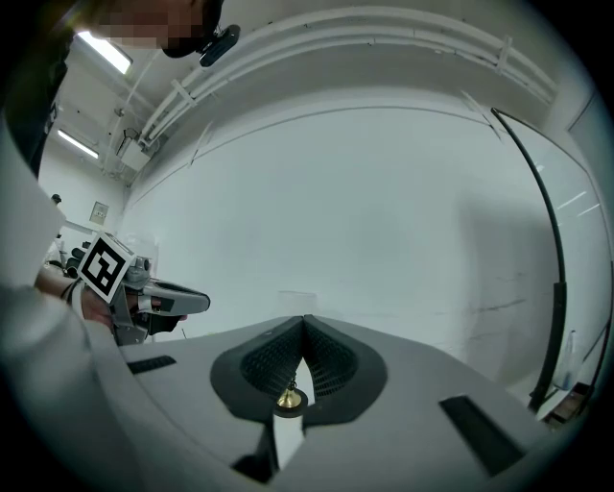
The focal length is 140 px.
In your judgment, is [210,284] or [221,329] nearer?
[221,329]

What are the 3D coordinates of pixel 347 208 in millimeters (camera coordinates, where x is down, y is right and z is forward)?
(-136, 163, 545)

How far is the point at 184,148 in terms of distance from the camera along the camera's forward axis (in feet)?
5.154

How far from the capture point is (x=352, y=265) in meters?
0.483

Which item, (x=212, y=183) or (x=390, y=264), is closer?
(x=390, y=264)

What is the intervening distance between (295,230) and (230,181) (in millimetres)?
619

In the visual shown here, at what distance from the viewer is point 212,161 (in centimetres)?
102.8

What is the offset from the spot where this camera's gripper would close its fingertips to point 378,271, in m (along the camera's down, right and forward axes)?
(0.044, 0.250, 0.345)

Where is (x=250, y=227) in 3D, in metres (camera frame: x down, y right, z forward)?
(-0.074, -0.265, 0.667)

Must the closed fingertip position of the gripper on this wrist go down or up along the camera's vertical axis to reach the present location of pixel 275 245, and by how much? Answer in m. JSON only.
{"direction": "up", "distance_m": 0.041}

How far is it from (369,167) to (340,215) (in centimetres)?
27.1

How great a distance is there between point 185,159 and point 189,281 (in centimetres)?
163.8

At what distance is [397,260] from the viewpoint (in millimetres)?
440

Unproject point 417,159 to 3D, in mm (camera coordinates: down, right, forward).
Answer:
(-380, 507, 506)

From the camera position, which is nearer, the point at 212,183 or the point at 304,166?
the point at 304,166

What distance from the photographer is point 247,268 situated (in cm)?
60.8

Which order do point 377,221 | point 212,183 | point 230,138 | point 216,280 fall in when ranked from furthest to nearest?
point 230,138, point 212,183, point 216,280, point 377,221

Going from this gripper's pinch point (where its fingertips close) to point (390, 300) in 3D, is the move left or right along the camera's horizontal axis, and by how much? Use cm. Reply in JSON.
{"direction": "right", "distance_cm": 28.4}

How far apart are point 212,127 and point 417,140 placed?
7.570ft

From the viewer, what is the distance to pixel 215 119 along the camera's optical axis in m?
1.537

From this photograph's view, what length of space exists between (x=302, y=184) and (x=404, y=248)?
0.498m

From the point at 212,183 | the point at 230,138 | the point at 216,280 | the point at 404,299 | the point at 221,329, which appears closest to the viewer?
the point at 404,299

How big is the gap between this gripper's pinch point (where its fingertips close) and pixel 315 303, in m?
0.411

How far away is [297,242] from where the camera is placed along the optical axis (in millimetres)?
569

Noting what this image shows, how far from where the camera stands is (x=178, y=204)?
1029 millimetres

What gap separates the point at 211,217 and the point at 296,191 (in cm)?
56.7

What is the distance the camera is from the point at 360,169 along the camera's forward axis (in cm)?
57.6
